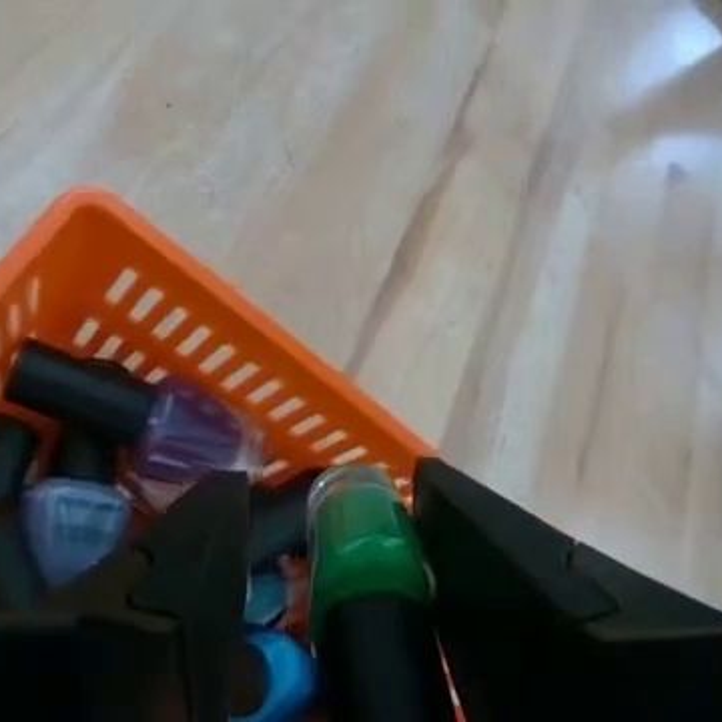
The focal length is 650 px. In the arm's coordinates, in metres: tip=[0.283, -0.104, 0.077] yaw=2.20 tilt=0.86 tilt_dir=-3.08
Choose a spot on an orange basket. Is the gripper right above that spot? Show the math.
Orange basket: pixel (95, 289)
Where the gripper would land: (328, 481)
Error right in the image ~ -0.031 m
Error up in the image ~ 0.046 m
Image right, in the arm's axes = (cos(yaw), sin(yaw)) = (cos(2.20), sin(2.20)) = (-0.589, 0.808)
Image up, in the arm's axes = (-sin(yaw), cos(yaw)) = (-0.808, -0.589)
Move = error right * image right + error up * image up = -0.031 * (-0.589, 0.808) + 0.046 * (-0.808, -0.589) = (-0.019, -0.052) m
New position = tip + move = (0.283, -0.104) + (-0.019, -0.052) = (0.264, -0.156) m
Distance to move = sqrt((-0.019)**2 + (-0.052)**2) = 0.055 m
Lined up (within 0.02 m)? 0.055 >= 0.02, so no
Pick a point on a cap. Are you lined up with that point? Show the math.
Cap: pixel (77, 390)
Where the gripper would land: (328, 481)
Error right in the image ~ -0.031 m
Error up in the image ~ 0.025 m
Image right, in the arm's axes = (cos(yaw), sin(yaw)) = (cos(2.20), sin(2.20)) = (-0.589, 0.808)
Image up, in the arm's axes = (-sin(yaw), cos(yaw)) = (-0.808, -0.589)
Move = error right * image right + error up * image up = -0.031 * (-0.589, 0.808) + 0.025 * (-0.808, -0.589) = (-0.002, -0.040) m
New position = tip + move = (0.283, -0.104) + (-0.002, -0.040) = (0.281, -0.144) m
Distance to move = sqrt((-0.002)**2 + (-0.040)**2) = 0.040 m
Lined up (within 0.02 m)? 0.040 >= 0.02, so no
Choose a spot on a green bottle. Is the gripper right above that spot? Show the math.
Green bottle: pixel (364, 544)
Where the gripper would land: (328, 481)
Error right in the image ~ -0.010 m (measured parallel to the ground, though from here the point appears right of the landing spot)
Error up in the image ~ -0.012 m
Image right, in the arm's axes = (cos(yaw), sin(yaw)) = (cos(2.20), sin(2.20)) = (-0.589, 0.808)
Image up, in the arm's axes = (-sin(yaw), cos(yaw)) = (-0.808, -0.589)
Move = error right * image right + error up * image up = -0.010 * (-0.589, 0.808) + (-0.012) * (-0.808, -0.589) = (0.016, -0.001) m
New position = tip + move = (0.283, -0.104) + (0.016, -0.001) = (0.299, -0.105) m
Distance to move = sqrt(0.016**2 + (-0.001)**2) = 0.016 m
Lined up (within 0.02 m)? 0.016 < 0.02, so yes
